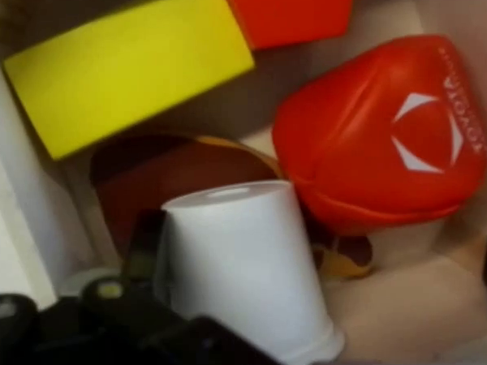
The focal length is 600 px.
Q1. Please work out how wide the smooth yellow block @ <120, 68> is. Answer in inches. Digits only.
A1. 1.1

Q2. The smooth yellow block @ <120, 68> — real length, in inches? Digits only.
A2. 2.3

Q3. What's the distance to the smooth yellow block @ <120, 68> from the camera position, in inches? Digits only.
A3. 6.1

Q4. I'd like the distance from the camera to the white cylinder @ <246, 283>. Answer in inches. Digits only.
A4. 5.9

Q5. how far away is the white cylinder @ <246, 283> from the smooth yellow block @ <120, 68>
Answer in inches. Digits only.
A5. 2.5

